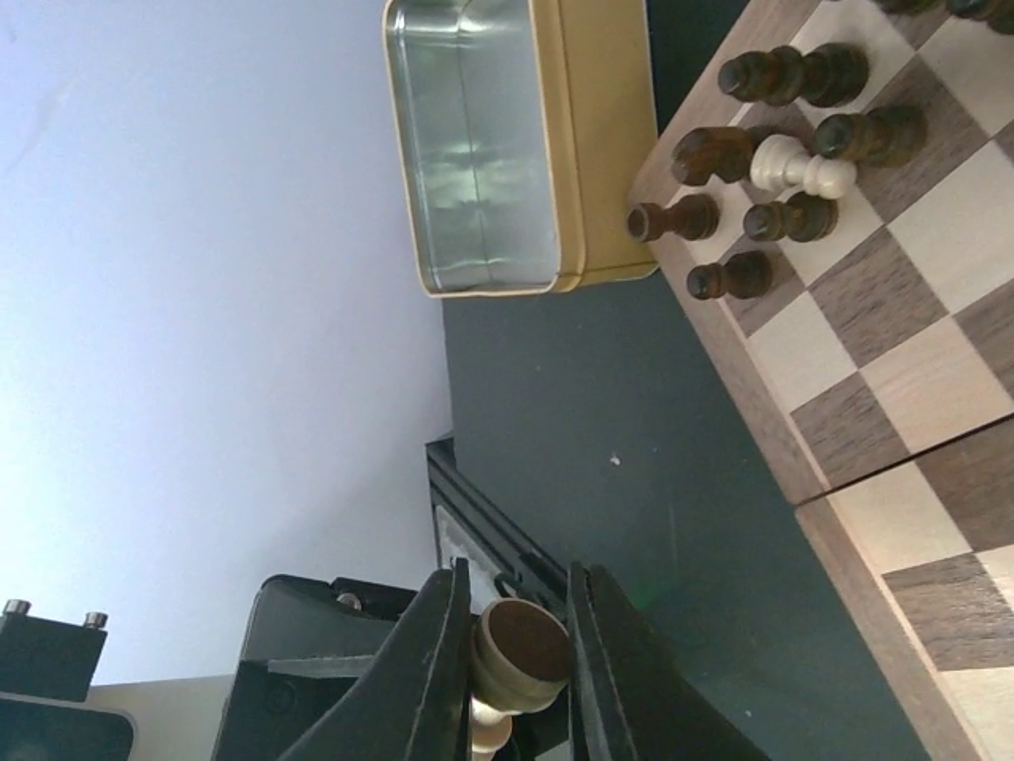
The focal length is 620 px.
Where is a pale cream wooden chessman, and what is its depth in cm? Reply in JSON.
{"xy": [783, 165], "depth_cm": 18.0}
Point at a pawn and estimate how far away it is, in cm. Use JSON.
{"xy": [745, 276], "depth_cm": 20.3}
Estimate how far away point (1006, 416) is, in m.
0.15
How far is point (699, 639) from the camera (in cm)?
31.8
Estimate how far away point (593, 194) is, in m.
0.26
